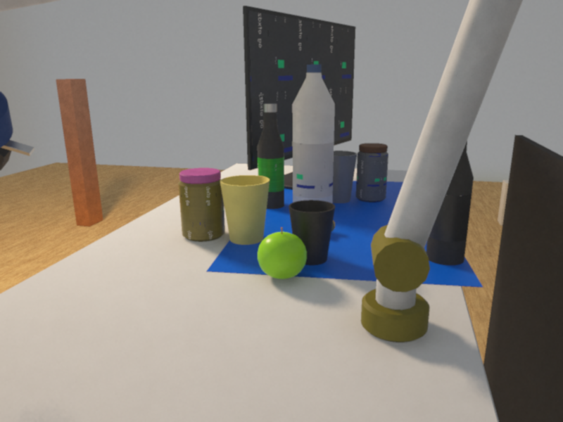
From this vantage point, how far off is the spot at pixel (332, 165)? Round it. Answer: Looks like 98 centimeters.
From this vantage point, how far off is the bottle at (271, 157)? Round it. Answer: Looks like 101 centimeters.
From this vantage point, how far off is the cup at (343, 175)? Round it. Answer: Looks like 106 centimeters.
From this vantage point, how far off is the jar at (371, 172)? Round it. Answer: Looks like 106 centimeters.
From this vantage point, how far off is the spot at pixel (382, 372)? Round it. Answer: Looks like 47 centimeters.
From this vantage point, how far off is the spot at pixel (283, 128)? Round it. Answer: Looks like 115 centimeters.
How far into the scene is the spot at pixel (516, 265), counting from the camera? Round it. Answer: I'd say 124 centimeters.
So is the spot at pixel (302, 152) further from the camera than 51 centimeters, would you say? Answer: yep
